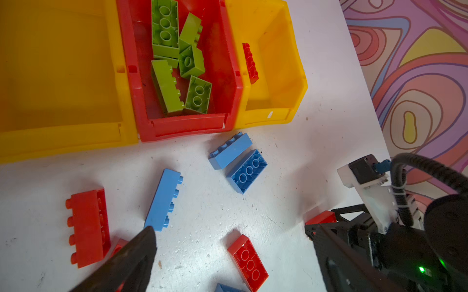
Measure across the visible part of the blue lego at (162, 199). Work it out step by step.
True span ≈ 2.3 cm
Endpoints: (154, 197), (173, 203)
Span in the image = √((173 - 154)² + (203 - 197)²) = 20 px
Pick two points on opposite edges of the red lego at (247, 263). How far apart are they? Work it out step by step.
True span ≈ 3.1 cm
Endpoints: (239, 268), (259, 257)
Span in the image = √((259 - 239)² + (268 - 257)²) = 23 px
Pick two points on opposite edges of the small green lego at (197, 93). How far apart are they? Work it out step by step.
True span ≈ 3.2 cm
Endpoints: (187, 92), (209, 96)
Span in the image = √((209 - 187)² + (96 - 92)²) = 22 px
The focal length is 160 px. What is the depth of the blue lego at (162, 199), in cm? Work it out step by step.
Depth = focal length · true span / span in the image = 160 · 2.3 / 20 = 18.4 cm
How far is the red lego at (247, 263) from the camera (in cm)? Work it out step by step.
Depth = focal length · true span / span in the image = 160 · 3.1 / 23 = 21.6 cm
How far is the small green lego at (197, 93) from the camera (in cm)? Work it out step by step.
Depth = focal length · true span / span in the image = 160 · 3.2 / 22 = 23.3 cm
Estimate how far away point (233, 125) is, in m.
0.238
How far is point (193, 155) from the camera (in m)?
0.242
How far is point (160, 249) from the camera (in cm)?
20.7
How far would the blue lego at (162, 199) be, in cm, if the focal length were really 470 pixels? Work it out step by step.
Depth = focal length · true span / span in the image = 470 · 2.3 / 20 = 54.0 cm
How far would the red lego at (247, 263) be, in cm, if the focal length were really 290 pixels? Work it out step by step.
Depth = focal length · true span / span in the image = 290 · 3.1 / 23 = 39.1 cm
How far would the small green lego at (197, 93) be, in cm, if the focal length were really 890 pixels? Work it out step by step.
Depth = focal length · true span / span in the image = 890 · 3.2 / 22 = 129.5 cm
